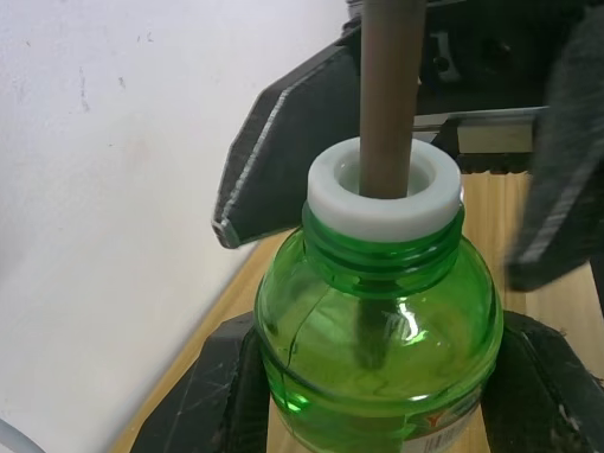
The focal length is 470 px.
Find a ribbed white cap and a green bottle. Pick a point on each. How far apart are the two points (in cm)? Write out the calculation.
Ribbed white cap: pixel (417, 216), depth: about 5.9 cm
Green bottle: pixel (379, 314), depth: about 6.8 cm
Difference across the image: about 1.4 cm
Depth difference = 6.8 - 5.9 = 0.9 cm
Total distance = sqrt(difference across the image^2 + depth difference^2) = sqrt(1.4^2 + 0.9^2) = 1.7 cm
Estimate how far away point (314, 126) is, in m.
0.091
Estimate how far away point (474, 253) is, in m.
0.077
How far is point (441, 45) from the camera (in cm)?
10.2
